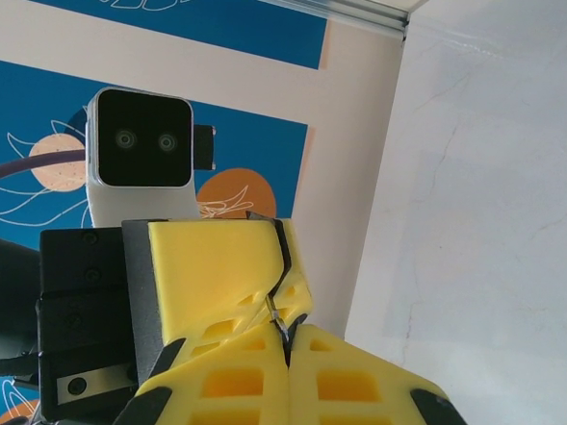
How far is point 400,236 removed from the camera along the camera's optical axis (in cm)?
57.9

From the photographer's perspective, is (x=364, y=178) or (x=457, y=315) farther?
(x=364, y=178)

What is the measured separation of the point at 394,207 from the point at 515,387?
0.323 meters

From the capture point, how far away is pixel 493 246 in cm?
39.1

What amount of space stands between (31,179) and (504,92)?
29.06 inches

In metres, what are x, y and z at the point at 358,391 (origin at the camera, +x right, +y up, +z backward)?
(0.014, -0.034, -0.071)

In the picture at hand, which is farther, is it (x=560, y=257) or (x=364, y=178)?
(x=364, y=178)

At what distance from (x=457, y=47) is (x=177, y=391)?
22.66 inches

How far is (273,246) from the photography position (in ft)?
0.315

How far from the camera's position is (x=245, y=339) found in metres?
0.082

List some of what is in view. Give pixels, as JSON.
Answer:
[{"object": "key", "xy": [280, 315]}]

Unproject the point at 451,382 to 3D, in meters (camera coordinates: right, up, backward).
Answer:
(0.188, -0.190, -0.421)

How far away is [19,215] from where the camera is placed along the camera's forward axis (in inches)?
26.21

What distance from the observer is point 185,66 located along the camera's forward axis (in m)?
0.687

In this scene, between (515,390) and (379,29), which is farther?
(379,29)

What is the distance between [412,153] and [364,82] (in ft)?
0.791

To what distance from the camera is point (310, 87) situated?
734 millimetres

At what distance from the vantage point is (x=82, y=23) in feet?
2.116
